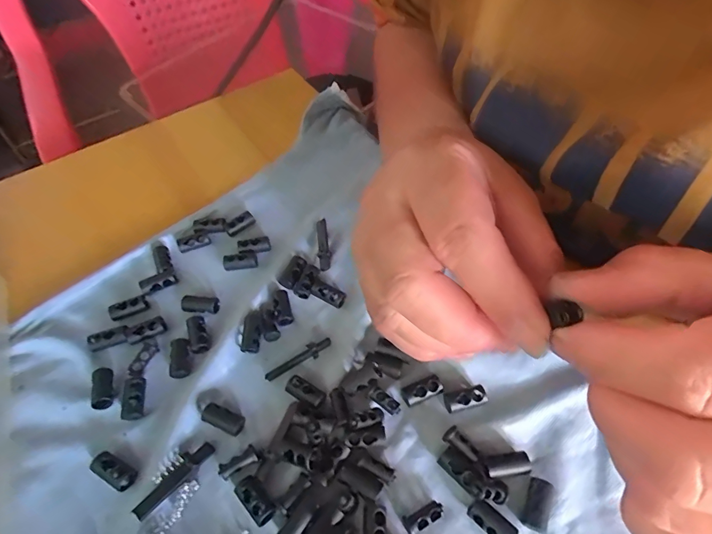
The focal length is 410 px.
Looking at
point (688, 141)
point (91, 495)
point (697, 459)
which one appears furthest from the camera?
point (91, 495)

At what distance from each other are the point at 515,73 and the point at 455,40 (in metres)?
0.044

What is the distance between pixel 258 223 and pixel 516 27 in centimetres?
17.2

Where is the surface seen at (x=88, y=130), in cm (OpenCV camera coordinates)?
(-65.5, -33.4, 100.0)

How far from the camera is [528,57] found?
0.189 metres

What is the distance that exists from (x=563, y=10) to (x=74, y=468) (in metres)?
0.291

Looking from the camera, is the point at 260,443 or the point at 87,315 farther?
the point at 87,315

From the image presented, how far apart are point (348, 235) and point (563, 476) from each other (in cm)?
15.9

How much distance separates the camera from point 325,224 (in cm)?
25.0

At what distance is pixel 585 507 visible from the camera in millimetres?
165

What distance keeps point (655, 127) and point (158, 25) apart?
2.223ft

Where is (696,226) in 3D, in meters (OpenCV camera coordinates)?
(0.128, -0.015, 0.154)

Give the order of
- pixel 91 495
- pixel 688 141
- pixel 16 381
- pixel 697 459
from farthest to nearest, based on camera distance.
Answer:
1. pixel 16 381
2. pixel 91 495
3. pixel 688 141
4. pixel 697 459

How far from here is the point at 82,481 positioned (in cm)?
17.6

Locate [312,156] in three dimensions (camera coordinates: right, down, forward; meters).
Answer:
(-0.031, -0.079, 0.291)

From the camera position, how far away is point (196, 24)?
24.58 inches

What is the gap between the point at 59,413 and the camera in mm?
193

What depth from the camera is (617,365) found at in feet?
0.340

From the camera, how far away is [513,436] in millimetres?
180

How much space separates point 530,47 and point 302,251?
0.153 meters

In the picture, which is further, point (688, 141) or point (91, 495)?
point (91, 495)

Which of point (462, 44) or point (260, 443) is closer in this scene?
point (260, 443)

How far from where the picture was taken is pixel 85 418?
0.191m
